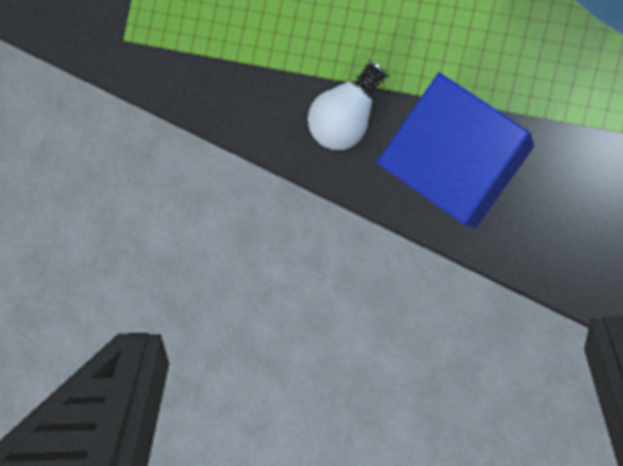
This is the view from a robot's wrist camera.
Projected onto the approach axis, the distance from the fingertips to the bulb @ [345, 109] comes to 24 cm.
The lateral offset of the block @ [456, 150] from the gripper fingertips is 4 cm to the right.
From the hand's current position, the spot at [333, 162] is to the left.
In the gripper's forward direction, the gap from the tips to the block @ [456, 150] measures 20 cm.
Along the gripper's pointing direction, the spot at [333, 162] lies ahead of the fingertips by 25 cm.
